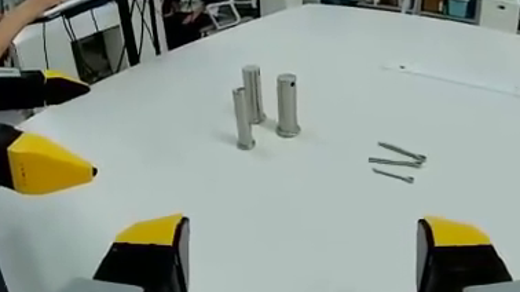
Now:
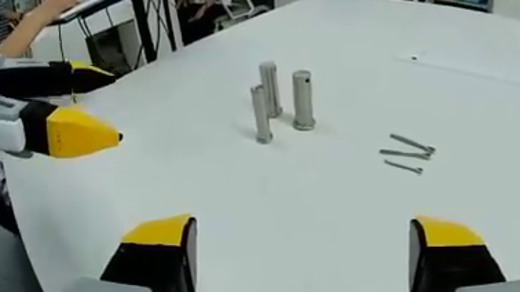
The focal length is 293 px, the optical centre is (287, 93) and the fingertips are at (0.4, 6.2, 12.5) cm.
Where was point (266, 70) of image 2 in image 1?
[249, 74]
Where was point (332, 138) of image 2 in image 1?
[318, 145]
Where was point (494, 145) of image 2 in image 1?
[487, 152]
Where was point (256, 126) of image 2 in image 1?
[238, 131]
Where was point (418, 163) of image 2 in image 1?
[409, 171]
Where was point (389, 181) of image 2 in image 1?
[379, 189]
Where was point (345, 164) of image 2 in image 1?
[333, 172]
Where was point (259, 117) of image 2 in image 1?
[240, 122]
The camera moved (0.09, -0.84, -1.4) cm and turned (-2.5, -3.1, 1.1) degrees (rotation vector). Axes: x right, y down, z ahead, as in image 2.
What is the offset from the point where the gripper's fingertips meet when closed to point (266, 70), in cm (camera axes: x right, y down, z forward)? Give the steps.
Match in image 1: (249, 74)
Lens distortion: small
Corrected for the turn = (249, 74) rotated by (2.5, 3.1, -1.1) degrees = (264, 62)
Shift in y = 62 - 70 = -8 px, too small to triangulate
Depth by eye ~ 33.2 cm
Right of the camera = (x - centre x) * depth / focal length = (266 - 287) * 33.2 / 293 = -2.4 cm
Down from the camera = (y - centre y) * depth / focal length = (70 - 93) * 33.2 / 293 = -2.6 cm
Offset = (right, down, depth) - fingertips = (-2.4, -2.6, 33.2) - (0.4, 6.2, 12.5) = (-2.8, -8.8, 20.7) cm
Between the fingers? no
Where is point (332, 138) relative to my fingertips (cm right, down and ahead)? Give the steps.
Match in image 1: (318, 145)
Lens distortion: small
Corrected for the turn = (318, 145) rotated by (2.5, 3.1, -1.1) degrees = (335, 131)
Shift in y = 131 - 138 = -7 px, too small to triangulate
Depth by eye ~ 31.0 cm
Right of the camera = (x - centre x) * depth / focal length = (332 - 287) * 31.0 / 293 = 4.8 cm
Down from the camera = (y - centre y) * depth / focal length = (138 - 93) * 31.0 / 293 = 4.8 cm
Offset = (right, down, depth) - fingertips = (4.8, 4.8, 31.0) - (0.4, 6.2, 12.5) = (4.4, -1.4, 18.5) cm
Between the fingers? no
